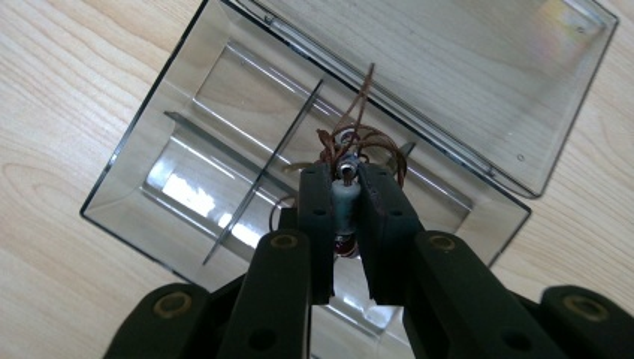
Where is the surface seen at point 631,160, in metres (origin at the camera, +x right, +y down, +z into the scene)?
(0.192, -0.011, 0.197)

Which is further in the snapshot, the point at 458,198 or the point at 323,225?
the point at 458,198

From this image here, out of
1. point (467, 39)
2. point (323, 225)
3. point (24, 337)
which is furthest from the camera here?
point (24, 337)

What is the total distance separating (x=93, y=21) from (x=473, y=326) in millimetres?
235

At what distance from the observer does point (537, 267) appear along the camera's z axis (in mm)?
206

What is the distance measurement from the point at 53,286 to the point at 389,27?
26.3 centimetres

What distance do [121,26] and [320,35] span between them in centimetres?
11.6

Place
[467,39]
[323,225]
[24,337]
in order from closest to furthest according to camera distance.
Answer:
[323,225]
[467,39]
[24,337]

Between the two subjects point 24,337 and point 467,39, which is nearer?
point 467,39

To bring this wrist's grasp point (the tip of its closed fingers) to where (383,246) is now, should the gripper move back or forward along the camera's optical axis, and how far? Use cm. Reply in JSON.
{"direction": "back", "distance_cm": 3.5}

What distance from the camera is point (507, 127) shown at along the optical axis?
19.5 cm

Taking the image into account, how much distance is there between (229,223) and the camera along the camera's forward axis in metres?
0.201

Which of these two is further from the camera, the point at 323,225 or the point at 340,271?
the point at 340,271

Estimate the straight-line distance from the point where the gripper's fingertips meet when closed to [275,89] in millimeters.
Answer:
103

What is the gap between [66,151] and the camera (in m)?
0.196

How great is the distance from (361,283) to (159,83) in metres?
0.160

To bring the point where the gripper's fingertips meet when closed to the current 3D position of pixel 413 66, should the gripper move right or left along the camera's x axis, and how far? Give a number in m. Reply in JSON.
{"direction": "right", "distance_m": 0.048}

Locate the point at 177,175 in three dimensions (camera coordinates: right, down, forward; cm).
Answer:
(-8.5, -0.2, 19.7)

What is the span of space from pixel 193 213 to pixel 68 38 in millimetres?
125

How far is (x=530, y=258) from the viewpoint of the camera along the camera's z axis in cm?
20.5

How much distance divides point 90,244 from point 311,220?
0.192 meters

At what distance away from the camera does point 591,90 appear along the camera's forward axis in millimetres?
192

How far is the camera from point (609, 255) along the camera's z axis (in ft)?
0.673

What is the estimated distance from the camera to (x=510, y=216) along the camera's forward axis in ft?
0.571

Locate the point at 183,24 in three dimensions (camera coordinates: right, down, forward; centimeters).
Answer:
(-7.7, -8.9, 18.7)

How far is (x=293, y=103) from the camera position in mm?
191

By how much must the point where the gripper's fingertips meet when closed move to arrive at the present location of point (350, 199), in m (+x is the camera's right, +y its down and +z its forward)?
(0.001, 0.000, -0.014)
